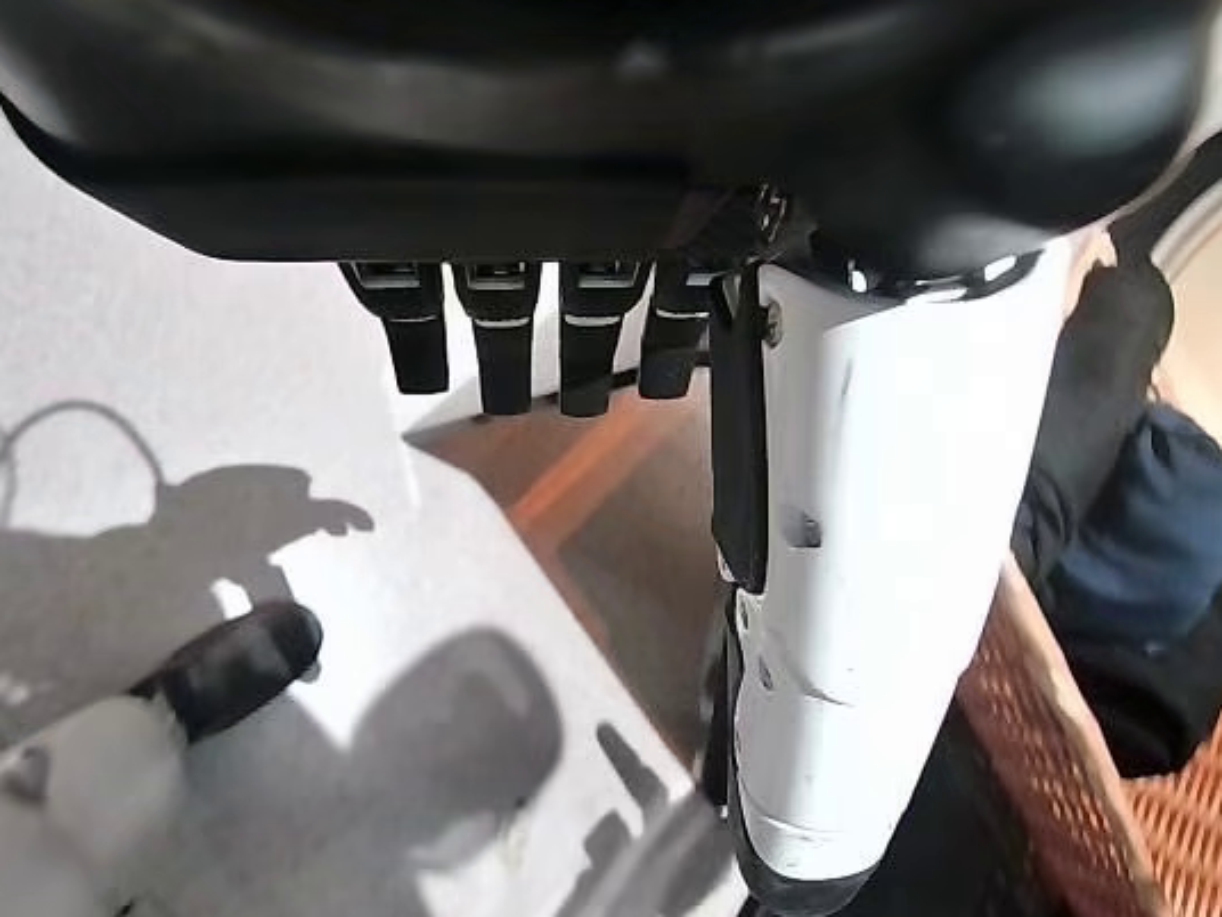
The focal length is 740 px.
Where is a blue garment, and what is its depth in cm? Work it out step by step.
Pixel: (1147, 560)
Opposite edges: (1103, 638), (1213, 440)
Size in pixels = sqrt((1213 - 1103)^2 + (638 - 440)^2) = 227 px
Physical size ≈ 11.0 cm
Distance = focal length * physical size / size in pixels = 740 * 11.0 / 227 = 35.9 cm
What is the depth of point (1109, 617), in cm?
37.2
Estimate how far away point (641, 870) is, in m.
0.621
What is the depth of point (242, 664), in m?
0.489
